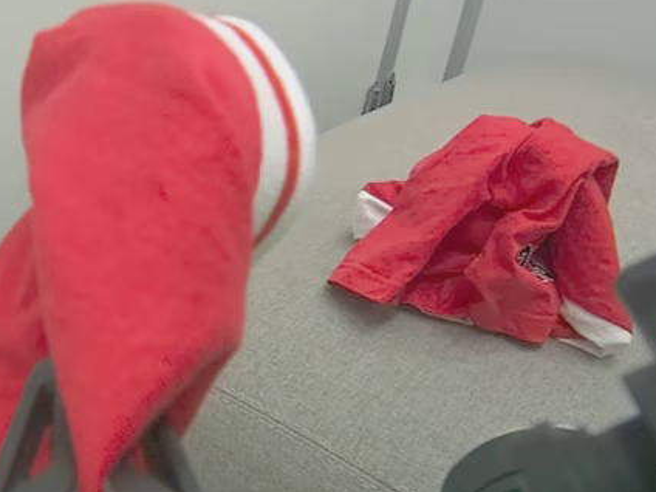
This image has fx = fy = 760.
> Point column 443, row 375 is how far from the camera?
483mm
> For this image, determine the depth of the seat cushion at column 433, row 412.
457mm
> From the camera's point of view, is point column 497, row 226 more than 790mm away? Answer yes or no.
no
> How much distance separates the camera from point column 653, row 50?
1392mm
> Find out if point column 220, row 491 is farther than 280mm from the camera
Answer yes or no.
yes
